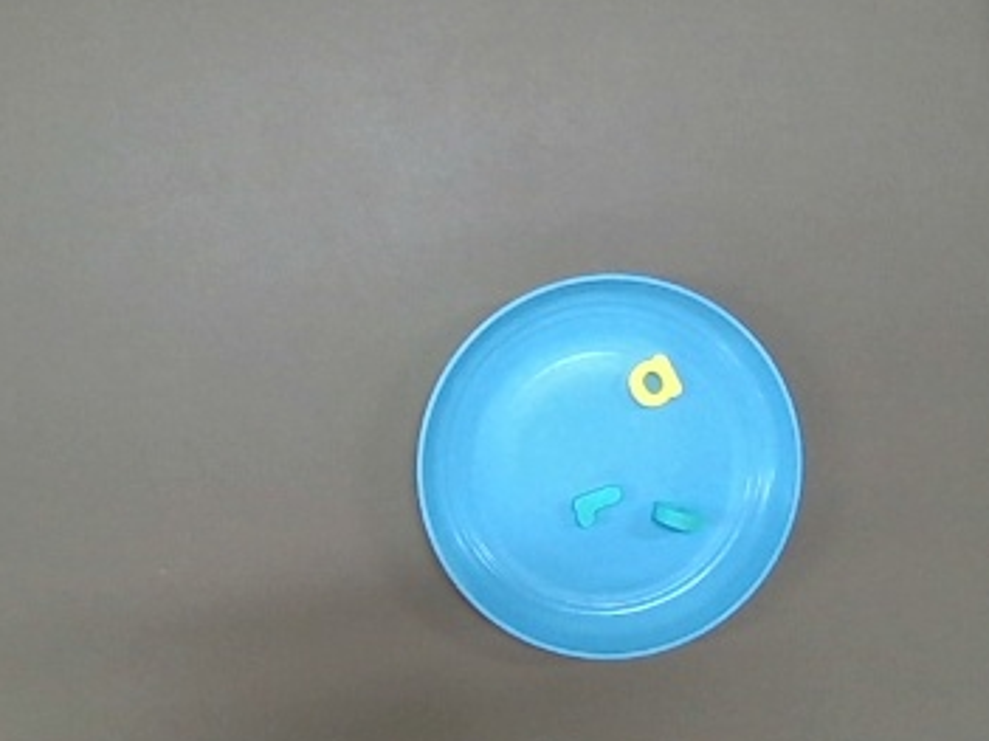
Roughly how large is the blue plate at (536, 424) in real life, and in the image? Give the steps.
Actual span: about 19.7 cm
Edge pixels: (418, 467), (801, 467)
Span in the image = 801 - 418 = 383 px
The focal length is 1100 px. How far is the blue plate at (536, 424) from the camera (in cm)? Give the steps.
Distance from the camera = focal length * actual span / span in the image = 1100 * 19.7 / 383 = 56.6 cm
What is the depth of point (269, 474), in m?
0.57
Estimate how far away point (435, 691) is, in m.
0.58
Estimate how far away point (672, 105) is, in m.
0.57
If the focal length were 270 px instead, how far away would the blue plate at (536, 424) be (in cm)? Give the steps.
Distance from the camera = focal length * actual span / span in the image = 270 * 19.7 / 383 = 13.9 cm
